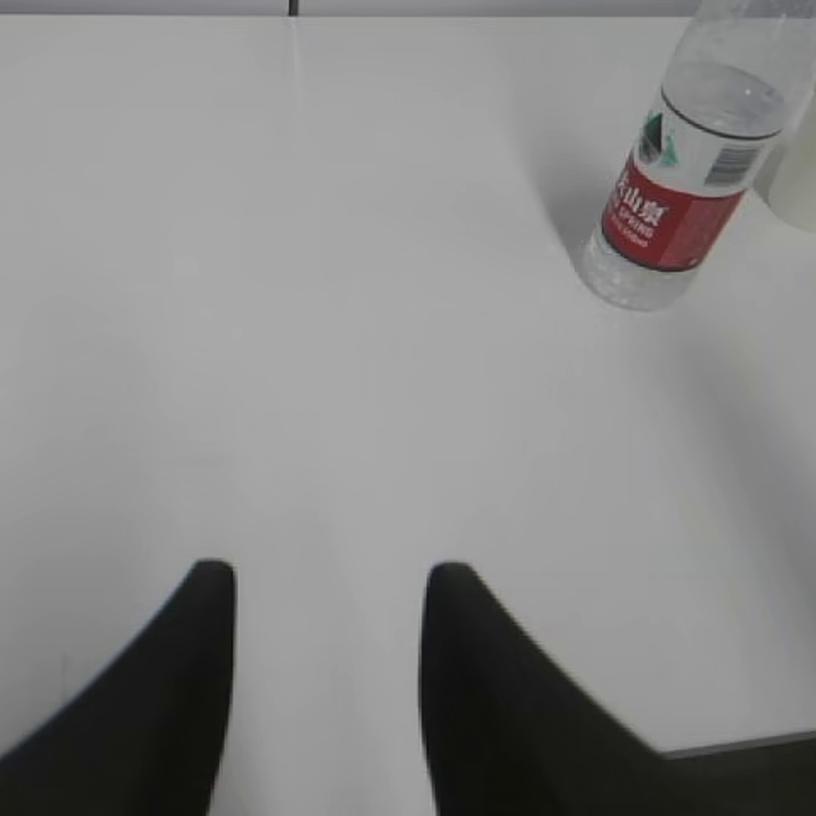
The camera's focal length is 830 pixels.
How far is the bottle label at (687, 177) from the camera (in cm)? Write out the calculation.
Actual size ≈ 8.1 cm
Edges: (646, 266), (711, 129)
Size in the image = √((711 − 646)² + (266 − 129)²) = 152 px
Distance from the camera = focal length × actual size ÷ size in the image = 830 × 8.1 ÷ 152 = 44.2 cm
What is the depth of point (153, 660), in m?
0.088
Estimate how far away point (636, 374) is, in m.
0.453
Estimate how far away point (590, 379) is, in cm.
44.9
